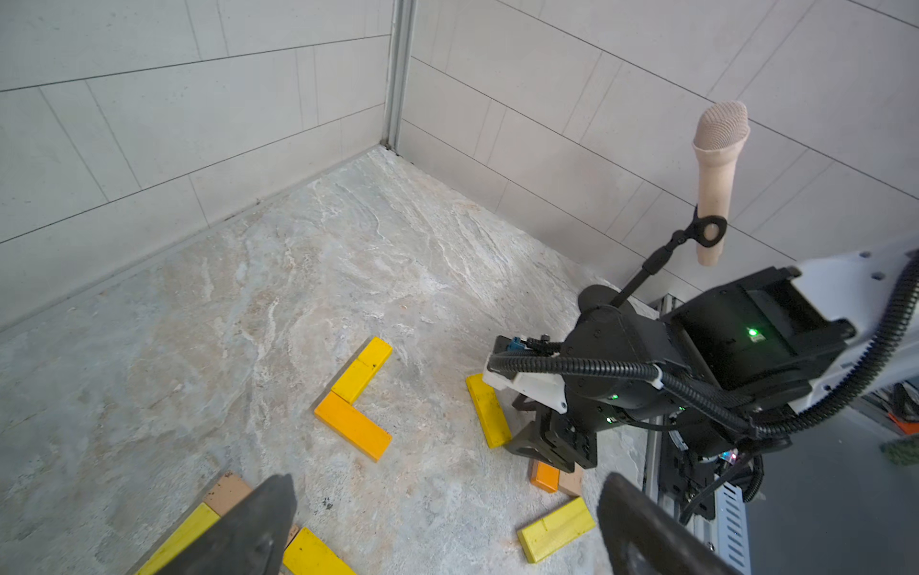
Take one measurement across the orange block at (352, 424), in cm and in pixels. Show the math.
Physical size ~ 8.7 cm
Edge pixels: (322, 401), (384, 450)
Apparent size = sqrt((384 - 322)**2 + (450 - 401)**2) = 79 px
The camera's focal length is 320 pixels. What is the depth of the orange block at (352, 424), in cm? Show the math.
Depth = focal length * physical size / apparent size = 320 * 8.7 / 79 = 35.2 cm
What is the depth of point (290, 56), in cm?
49.2
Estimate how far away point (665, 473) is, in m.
0.428
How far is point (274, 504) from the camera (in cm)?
8.2
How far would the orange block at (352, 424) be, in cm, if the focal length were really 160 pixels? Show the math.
Depth = focal length * physical size / apparent size = 160 * 8.7 / 79 = 17.6 cm
